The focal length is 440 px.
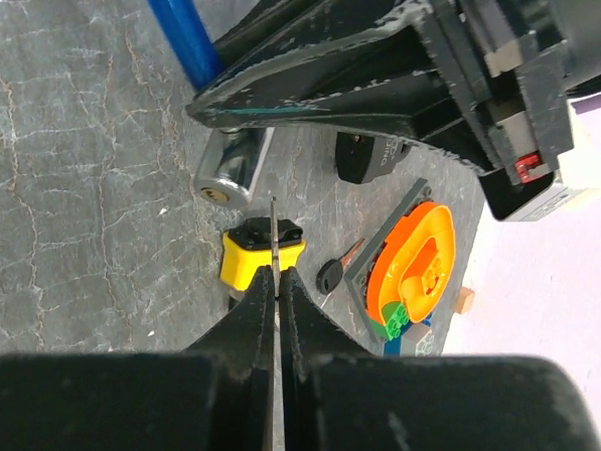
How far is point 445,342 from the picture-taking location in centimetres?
65.9

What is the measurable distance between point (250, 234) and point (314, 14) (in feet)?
0.49

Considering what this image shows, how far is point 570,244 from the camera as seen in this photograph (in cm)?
55.3

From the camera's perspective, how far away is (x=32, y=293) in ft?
0.61

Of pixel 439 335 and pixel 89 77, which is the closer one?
pixel 89 77

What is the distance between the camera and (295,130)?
0.902ft

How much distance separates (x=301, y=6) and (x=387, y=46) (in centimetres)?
2.8

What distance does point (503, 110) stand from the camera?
136 millimetres

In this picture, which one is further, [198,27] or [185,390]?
[198,27]

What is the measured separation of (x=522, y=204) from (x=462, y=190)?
0.32m

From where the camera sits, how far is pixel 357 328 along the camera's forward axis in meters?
0.43

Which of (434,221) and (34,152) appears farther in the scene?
(434,221)

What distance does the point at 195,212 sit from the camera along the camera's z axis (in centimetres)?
23.8

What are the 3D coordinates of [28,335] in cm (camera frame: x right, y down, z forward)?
(-12.3, 5.0, 19.0)

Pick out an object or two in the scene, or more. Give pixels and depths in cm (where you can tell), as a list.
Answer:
- key (274, 229)
- yellow block (261, 255): 24.7 cm

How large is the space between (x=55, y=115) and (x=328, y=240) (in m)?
0.22

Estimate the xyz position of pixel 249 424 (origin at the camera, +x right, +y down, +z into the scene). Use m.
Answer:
(-0.006, 0.024, 0.052)

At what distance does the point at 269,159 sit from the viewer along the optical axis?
26.6cm
